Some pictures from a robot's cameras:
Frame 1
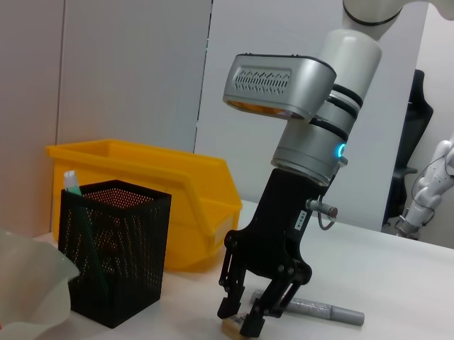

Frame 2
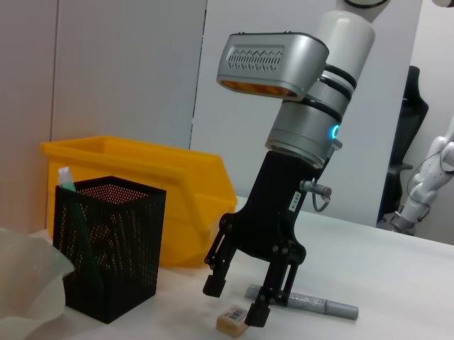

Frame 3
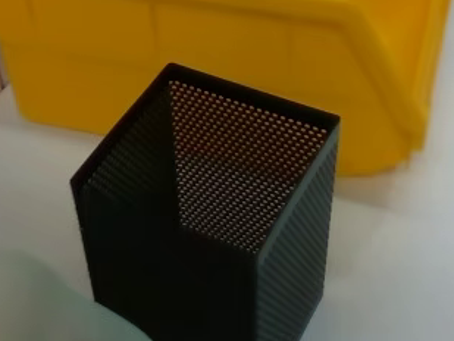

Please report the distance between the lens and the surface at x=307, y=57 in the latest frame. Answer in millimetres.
386
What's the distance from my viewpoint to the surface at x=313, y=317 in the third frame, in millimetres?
399
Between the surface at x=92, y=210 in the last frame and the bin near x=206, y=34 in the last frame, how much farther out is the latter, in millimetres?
85
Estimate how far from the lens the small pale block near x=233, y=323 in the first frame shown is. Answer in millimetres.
389
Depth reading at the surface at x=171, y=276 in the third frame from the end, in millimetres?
494
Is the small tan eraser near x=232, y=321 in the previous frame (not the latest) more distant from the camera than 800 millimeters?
No.
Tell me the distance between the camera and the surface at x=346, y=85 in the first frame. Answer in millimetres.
380
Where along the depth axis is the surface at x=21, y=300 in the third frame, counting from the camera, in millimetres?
347
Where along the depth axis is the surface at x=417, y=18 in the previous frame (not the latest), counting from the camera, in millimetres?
772
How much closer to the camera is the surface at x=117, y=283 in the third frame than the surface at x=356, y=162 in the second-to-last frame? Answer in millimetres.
505
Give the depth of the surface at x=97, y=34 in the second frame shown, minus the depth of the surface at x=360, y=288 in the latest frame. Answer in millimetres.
188
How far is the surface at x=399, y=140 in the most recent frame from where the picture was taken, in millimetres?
411
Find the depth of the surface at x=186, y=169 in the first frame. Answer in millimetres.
605
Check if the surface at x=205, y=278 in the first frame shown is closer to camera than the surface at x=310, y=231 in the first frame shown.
Yes.
